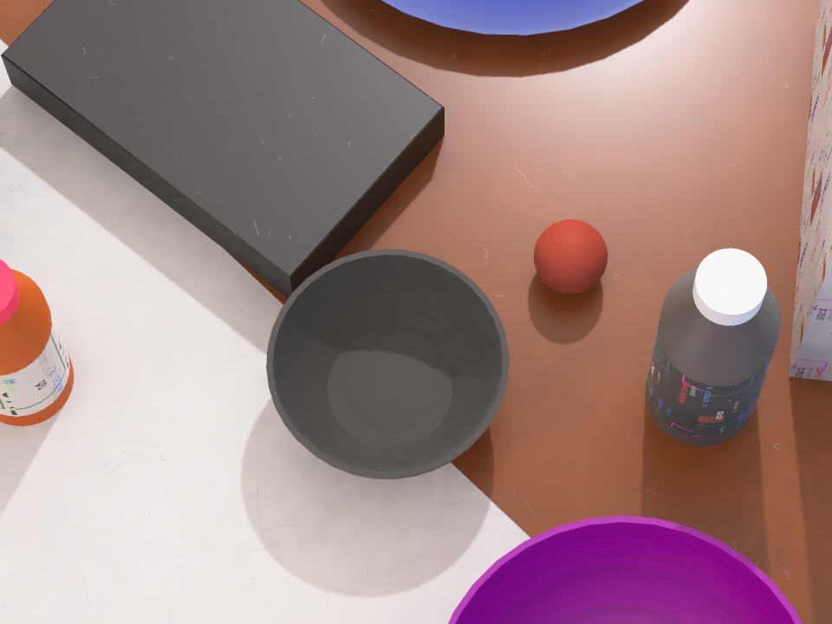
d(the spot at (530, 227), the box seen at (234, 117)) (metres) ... 0.15
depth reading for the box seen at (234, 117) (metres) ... 1.24
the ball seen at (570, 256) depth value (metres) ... 1.21
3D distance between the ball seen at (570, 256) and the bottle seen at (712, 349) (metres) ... 0.12
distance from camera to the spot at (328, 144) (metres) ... 1.23
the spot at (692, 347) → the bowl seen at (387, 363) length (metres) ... 0.17
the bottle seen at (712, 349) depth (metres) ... 1.11
